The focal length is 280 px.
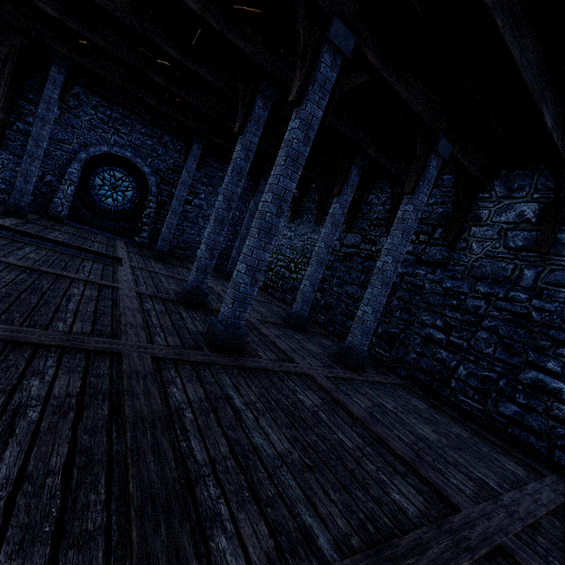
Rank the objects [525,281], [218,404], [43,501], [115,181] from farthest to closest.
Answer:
[115,181], [525,281], [218,404], [43,501]

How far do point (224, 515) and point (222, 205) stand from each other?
19.2ft

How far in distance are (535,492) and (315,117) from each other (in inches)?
243

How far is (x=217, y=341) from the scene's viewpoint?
4.55 metres

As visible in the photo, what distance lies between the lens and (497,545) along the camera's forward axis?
251cm

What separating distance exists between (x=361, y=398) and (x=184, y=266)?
32.4 feet

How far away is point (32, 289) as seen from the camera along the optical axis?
14.0 feet

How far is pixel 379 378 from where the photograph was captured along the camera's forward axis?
21.0 ft

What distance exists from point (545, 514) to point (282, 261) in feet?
40.8

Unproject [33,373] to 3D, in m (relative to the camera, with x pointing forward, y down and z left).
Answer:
(2.51, 0.81, 2.21)

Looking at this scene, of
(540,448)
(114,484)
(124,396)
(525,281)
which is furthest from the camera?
(525,281)

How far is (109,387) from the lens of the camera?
2709mm

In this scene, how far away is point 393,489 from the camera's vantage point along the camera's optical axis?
278 cm

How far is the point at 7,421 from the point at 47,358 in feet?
3.11

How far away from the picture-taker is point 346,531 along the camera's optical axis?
6.90ft

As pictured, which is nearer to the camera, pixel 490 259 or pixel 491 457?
pixel 491 457

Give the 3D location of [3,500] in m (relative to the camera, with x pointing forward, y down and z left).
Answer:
(1.50, 1.15, 1.48)

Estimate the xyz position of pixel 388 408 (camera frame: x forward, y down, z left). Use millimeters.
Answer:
(4883, 2174, -1839)

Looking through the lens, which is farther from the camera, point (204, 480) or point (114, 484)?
point (204, 480)

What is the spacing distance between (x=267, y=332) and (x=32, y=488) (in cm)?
521

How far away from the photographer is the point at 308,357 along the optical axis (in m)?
6.04

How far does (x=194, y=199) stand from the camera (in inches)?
577

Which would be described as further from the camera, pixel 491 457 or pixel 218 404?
pixel 491 457
